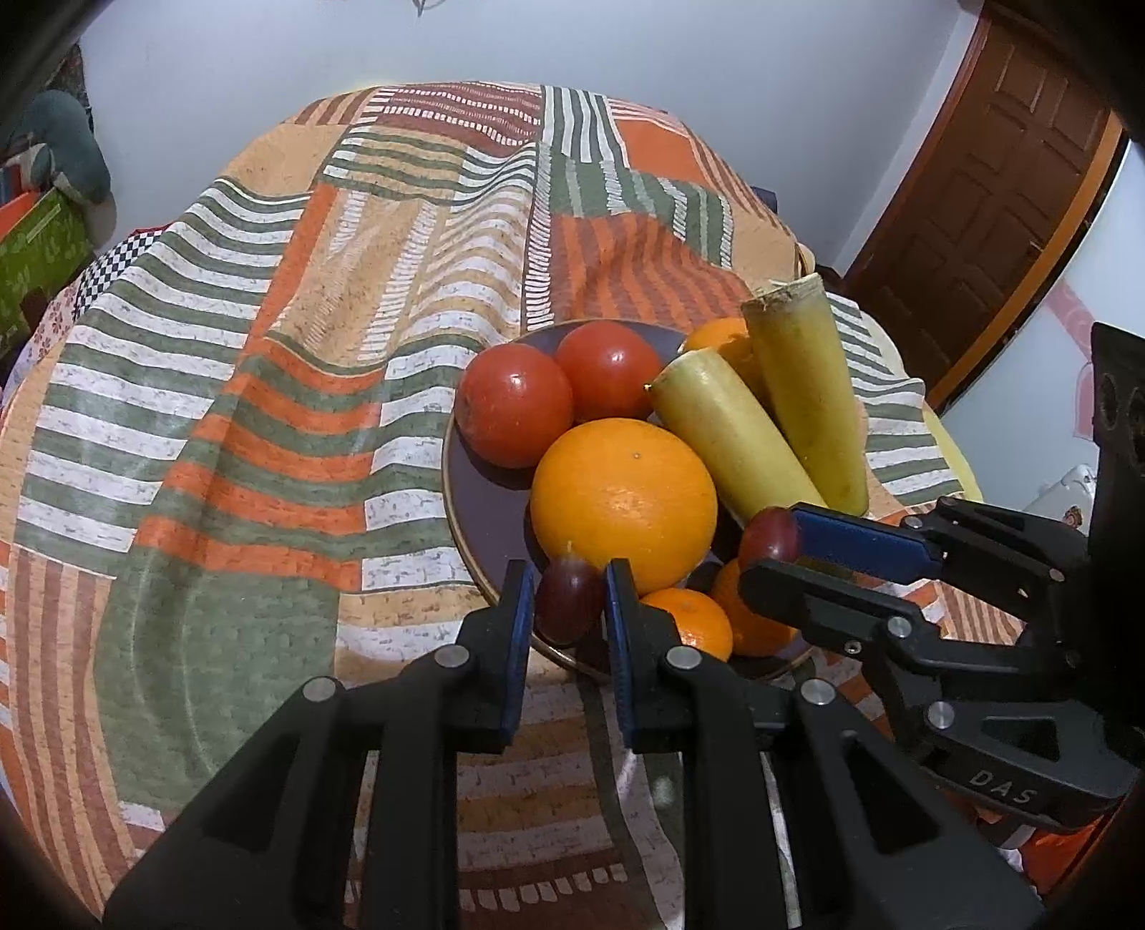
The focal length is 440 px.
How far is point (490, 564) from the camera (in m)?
0.138
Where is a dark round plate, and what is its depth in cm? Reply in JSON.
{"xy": [486, 498], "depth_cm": 15.5}
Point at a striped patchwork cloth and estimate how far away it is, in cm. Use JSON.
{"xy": [224, 524], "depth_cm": 12.7}
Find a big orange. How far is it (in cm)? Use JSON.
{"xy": [617, 488], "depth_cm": 12.8}
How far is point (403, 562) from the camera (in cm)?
14.5
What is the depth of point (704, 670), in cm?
7.3
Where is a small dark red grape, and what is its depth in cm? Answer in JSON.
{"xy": [570, 592], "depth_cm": 11.9}
